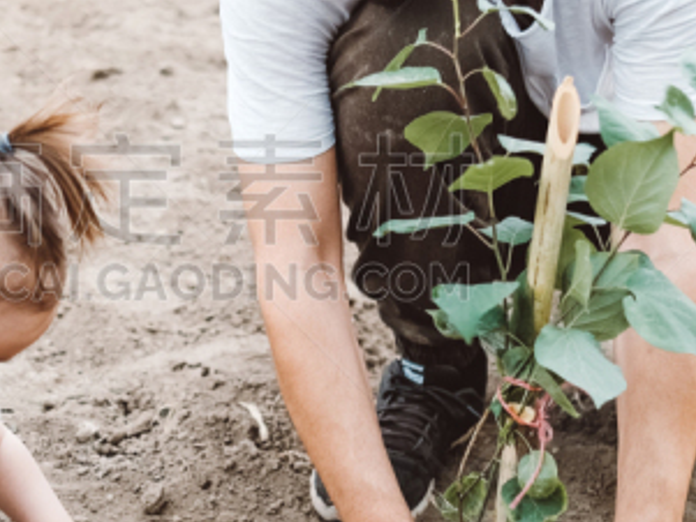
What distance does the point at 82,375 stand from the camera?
7.49 feet

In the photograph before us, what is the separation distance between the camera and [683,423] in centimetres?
166

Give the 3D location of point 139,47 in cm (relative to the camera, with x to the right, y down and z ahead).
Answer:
(-57, -59, 342)

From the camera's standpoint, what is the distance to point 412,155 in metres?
1.87

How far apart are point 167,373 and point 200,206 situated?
0.62 meters

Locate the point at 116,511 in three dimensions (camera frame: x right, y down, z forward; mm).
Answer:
(-368, 399, 1993)

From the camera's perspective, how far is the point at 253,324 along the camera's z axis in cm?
245

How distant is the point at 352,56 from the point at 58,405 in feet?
2.76

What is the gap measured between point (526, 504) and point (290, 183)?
2.04 feet

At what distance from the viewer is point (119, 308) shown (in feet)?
8.08

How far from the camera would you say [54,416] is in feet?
7.05

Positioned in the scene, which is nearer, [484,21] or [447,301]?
[447,301]

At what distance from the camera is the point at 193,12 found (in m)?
3.75

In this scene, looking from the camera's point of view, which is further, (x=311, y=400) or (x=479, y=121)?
(x=311, y=400)

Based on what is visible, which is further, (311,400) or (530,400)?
(311,400)

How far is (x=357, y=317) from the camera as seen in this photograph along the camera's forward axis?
254cm

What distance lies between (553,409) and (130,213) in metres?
1.01

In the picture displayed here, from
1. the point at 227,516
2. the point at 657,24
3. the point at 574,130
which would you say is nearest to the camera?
the point at 574,130

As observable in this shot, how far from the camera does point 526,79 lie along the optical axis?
6.21 ft

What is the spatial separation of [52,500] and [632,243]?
0.85m

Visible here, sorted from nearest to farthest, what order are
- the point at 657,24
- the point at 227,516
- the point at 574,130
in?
the point at 574,130
the point at 657,24
the point at 227,516

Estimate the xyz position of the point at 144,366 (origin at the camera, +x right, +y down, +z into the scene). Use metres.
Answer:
(-0.37, 0.19, 2.30)

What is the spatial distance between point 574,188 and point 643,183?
0.39m
